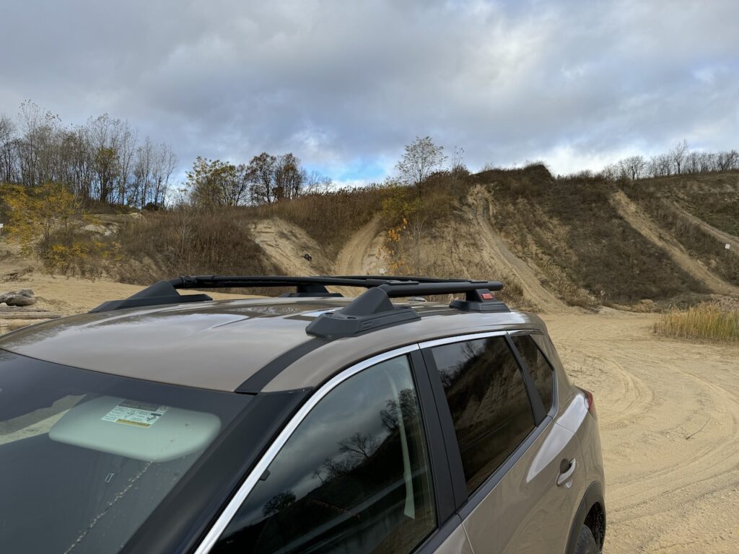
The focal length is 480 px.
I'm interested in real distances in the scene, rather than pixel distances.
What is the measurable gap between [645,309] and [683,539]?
24504 millimetres

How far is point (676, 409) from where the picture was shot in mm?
6203

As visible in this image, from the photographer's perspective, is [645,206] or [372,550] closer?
[372,550]

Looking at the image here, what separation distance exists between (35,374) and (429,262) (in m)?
27.5

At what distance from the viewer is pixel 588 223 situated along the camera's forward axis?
31703 millimetres

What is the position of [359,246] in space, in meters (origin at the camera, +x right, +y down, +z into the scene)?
(-0.61, -1.93, 30.11)

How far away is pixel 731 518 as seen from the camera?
134 inches

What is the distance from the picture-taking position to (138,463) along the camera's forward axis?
3.72ft

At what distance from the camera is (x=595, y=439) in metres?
2.53

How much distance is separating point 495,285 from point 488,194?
32.5 meters

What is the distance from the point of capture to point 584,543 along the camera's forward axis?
2141 mm

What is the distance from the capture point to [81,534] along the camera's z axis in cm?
106

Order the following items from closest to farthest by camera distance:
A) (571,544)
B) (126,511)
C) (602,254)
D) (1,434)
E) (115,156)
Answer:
(126,511)
(1,434)
(571,544)
(602,254)
(115,156)

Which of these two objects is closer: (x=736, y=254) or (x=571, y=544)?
(x=571, y=544)

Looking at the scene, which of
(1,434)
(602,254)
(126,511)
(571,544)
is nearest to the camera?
(126,511)

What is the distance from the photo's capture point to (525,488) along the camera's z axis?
1713 millimetres

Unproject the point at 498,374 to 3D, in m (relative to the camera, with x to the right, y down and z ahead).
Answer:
(0.53, 0.40, 1.95)

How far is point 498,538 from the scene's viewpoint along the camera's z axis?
1467mm

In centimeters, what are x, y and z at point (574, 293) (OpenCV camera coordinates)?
(1125, 89, 2627)

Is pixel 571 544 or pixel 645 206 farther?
pixel 645 206

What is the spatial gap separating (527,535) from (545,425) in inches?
22.3

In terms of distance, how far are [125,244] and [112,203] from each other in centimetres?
2424

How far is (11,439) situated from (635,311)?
89.1ft
